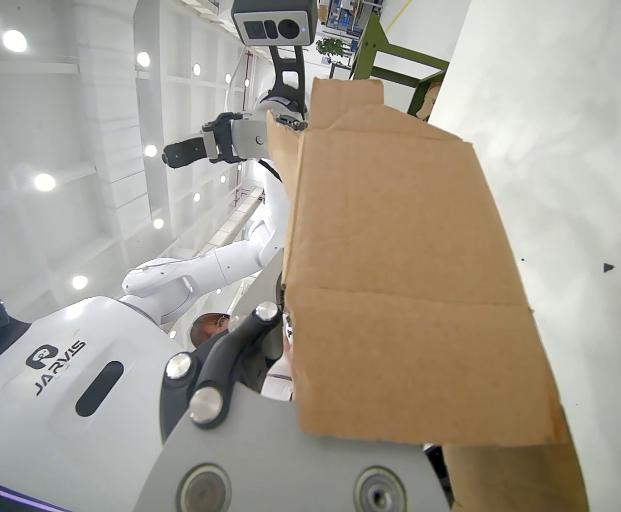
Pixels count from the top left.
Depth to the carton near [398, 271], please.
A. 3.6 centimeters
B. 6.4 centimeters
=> B
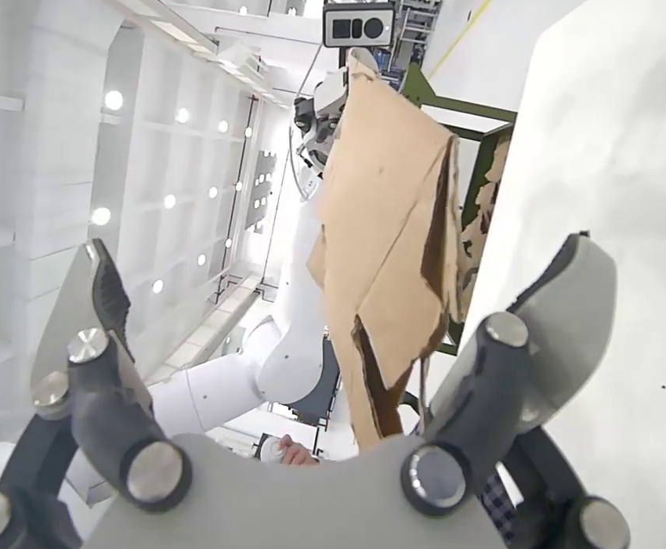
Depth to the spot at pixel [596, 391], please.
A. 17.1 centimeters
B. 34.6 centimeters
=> B
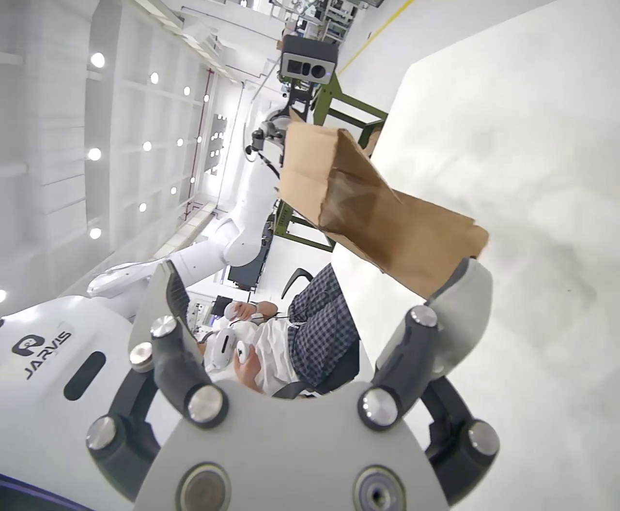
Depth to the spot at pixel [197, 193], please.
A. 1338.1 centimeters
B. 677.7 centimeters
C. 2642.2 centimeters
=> B
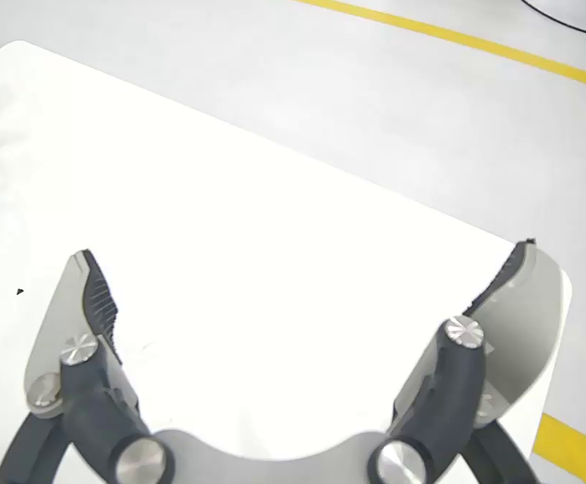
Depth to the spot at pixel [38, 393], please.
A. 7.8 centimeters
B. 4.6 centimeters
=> A
